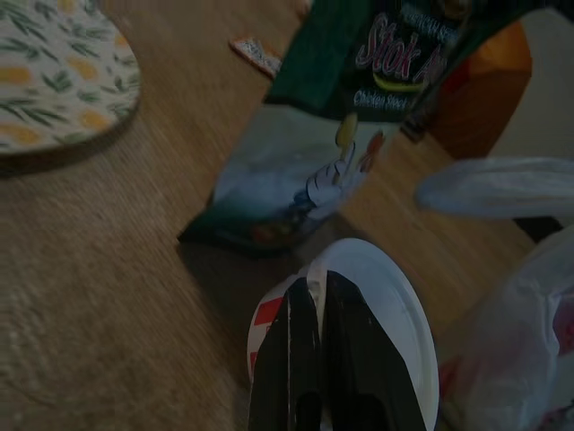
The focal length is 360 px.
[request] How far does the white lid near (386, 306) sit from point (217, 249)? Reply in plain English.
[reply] That's roughly 8.9 cm.
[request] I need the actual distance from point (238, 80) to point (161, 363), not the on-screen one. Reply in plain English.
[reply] Best guess: 24.9 cm.
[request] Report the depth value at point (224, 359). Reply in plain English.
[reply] Point (224, 359) sits about 15.1 cm away.
